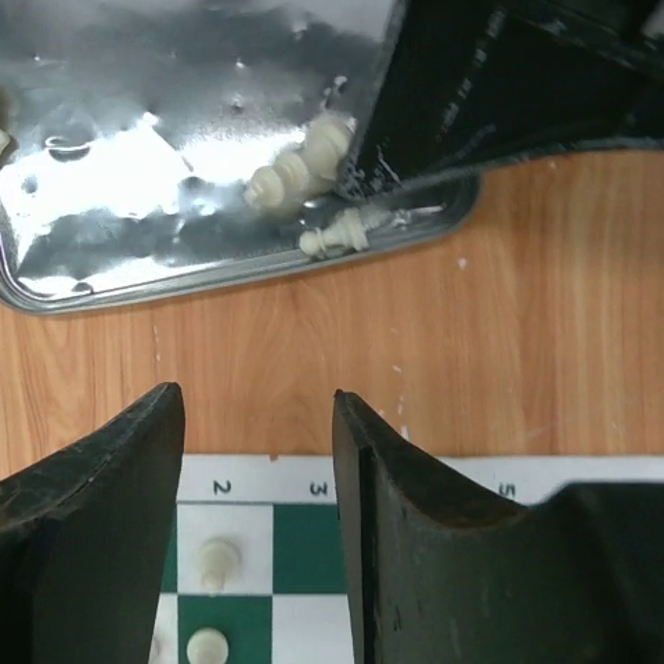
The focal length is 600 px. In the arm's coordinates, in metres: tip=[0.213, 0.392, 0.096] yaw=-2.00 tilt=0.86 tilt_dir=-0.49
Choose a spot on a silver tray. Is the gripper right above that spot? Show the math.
Silver tray: pixel (161, 93)
Where the gripper would land: (253, 370)
Error right in the picture ≈ -0.033 m
Error up in the picture ≈ 0.104 m
Picture right, in the arm's axes = (cos(yaw), sin(yaw)) = (cos(-2.00), sin(-2.00)) = (-0.416, -0.909)
Picture up, in the arm's axes = (-sin(yaw), cos(yaw)) = (0.909, -0.416)
Move = error right × picture right + error up × picture up = -0.033 × (-0.416, -0.909) + 0.104 × (0.909, -0.416) = (0.108, -0.013) m
Target = tip + move = (0.213, 0.392) + (0.108, -0.013) = (0.321, 0.379) m
Length of the move = √(0.108² + (-0.013)²) = 0.109 m
Lined up (within 0.02 m)? 0.109 ≥ 0.02, so no
